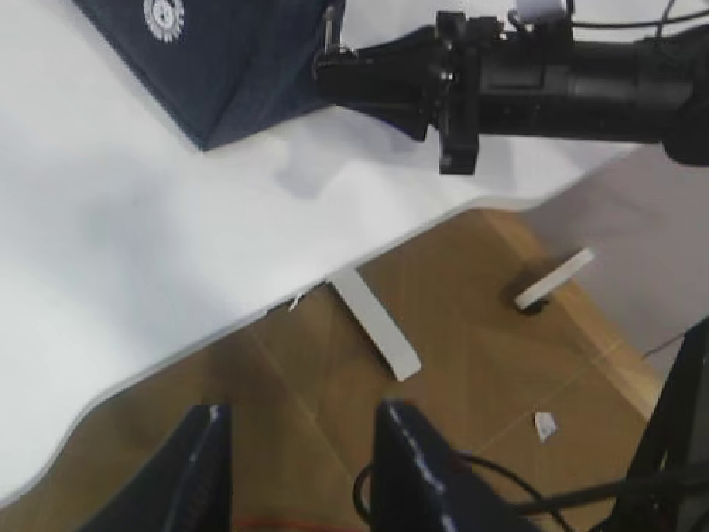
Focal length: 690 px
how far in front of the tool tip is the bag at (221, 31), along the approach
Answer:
Roughly 33.3cm ahead of the tips.
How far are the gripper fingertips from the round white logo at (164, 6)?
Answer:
I estimate 37.2cm.
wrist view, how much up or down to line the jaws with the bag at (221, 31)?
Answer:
5.6cm up in the tool frame.
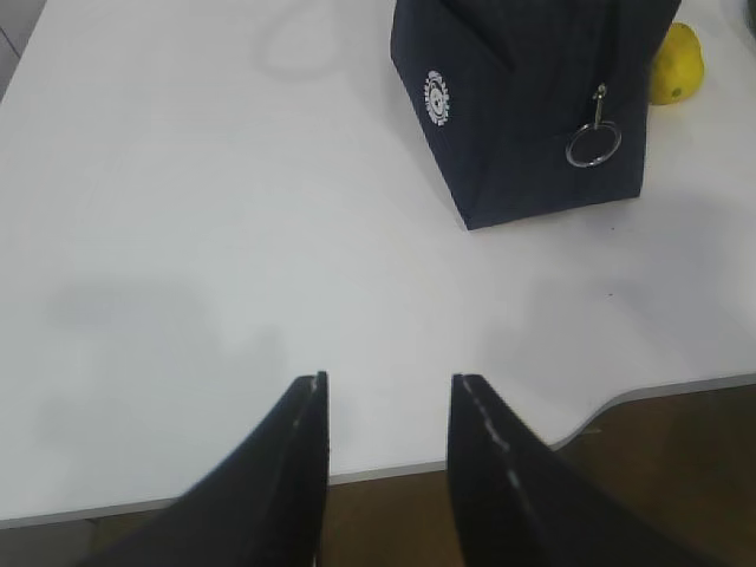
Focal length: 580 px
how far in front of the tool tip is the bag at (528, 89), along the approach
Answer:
Roughly 20.5cm ahead of the tips.
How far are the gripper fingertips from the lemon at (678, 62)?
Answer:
I estimate 39.6cm.
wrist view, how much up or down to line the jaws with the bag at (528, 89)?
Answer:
5.0cm up in the tool frame.
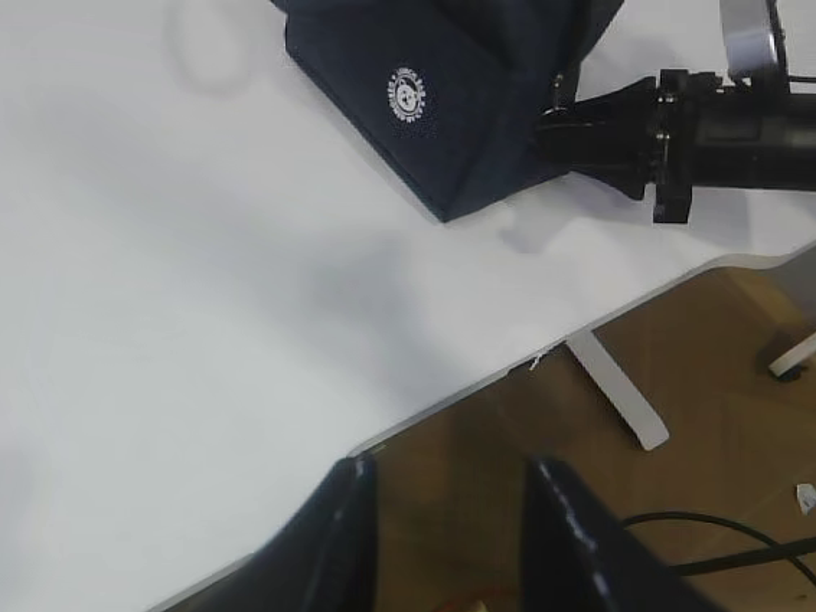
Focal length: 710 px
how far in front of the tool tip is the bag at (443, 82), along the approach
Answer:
Roughly 36.5cm ahead of the tips.
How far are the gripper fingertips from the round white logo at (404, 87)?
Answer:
I estimate 39.2cm.
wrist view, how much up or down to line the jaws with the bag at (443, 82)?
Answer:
5.3cm up in the tool frame.
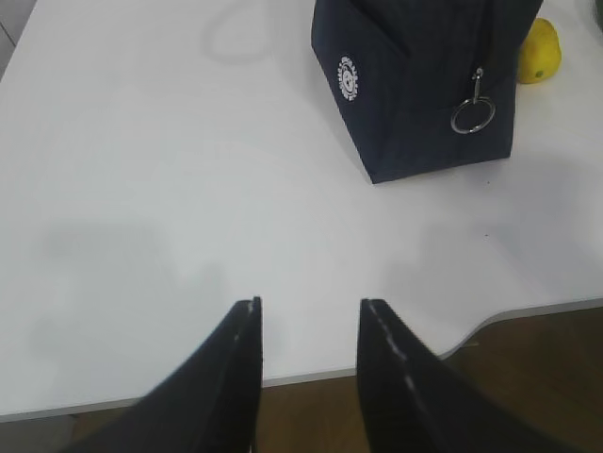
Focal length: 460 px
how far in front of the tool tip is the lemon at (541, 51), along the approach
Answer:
Roughly 33.7cm ahead of the tips.
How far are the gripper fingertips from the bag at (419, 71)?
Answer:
I estimate 22.3cm.
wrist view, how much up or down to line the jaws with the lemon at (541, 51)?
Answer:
5.6cm up in the tool frame.
